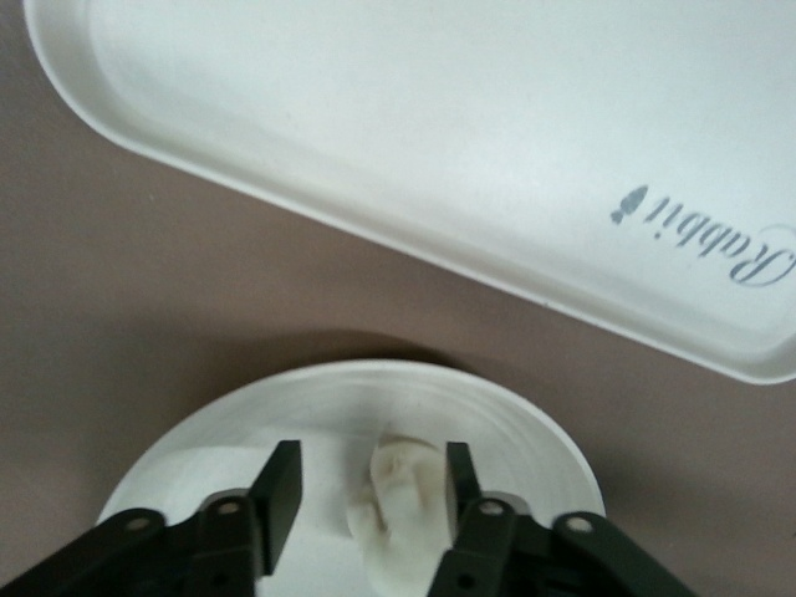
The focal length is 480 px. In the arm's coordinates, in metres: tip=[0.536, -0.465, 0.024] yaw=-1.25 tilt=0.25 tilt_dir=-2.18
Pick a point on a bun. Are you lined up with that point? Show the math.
Bun: at (406, 498)
Spot straight below the gripper: (369, 474)
Error right in the picture ~ 0.011 m
Error up in the picture ~ -0.004 m
Picture right, in the arm's axes = (cos(yaw), sin(yaw)) = (cos(-1.25), sin(-1.25)) = (0.315, -0.949)
Picture up, in the arm's axes = (-sin(yaw), cos(yaw)) = (0.949, 0.315)
Move = error right * picture right + error up * picture up = 0.011 * (0.315, -0.949) + (-0.004) * (0.949, 0.315) = (0.000, -0.012) m
Target = tip + move = (0.536, -0.465) + (0.000, -0.012) = (0.536, -0.477) m
Length of the move = sqrt(0.000**2 + (-0.012)**2) = 0.012 m
Lined up (within 0.02 m)? 0.012 < 0.02, so yes
